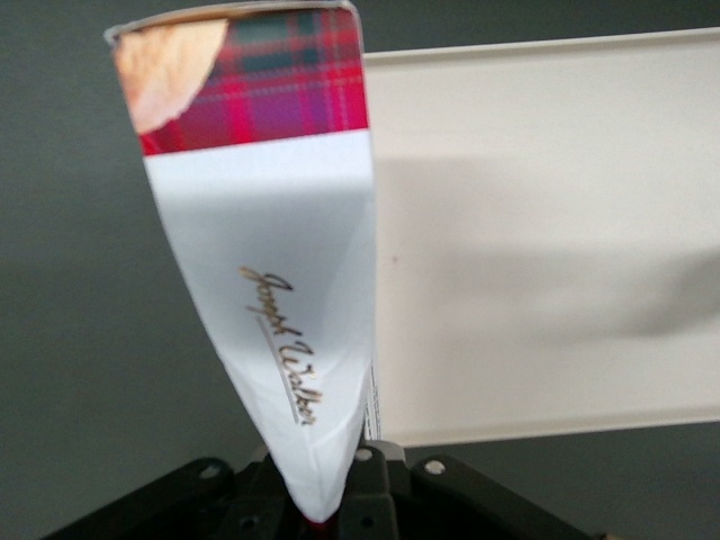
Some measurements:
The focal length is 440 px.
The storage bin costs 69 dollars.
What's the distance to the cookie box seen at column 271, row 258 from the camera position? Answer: 9 cm.
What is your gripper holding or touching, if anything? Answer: A white and tartan carton
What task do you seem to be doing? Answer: I seem to be moving a carton to or from a pale tray.
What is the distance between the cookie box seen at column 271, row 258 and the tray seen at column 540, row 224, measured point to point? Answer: 25 cm.
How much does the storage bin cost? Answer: The storage bin costs 69 dollars.
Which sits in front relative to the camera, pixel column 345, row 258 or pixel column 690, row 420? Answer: Pixel column 345, row 258.
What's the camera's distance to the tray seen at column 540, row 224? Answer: 30 cm.
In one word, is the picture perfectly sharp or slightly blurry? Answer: Blurry
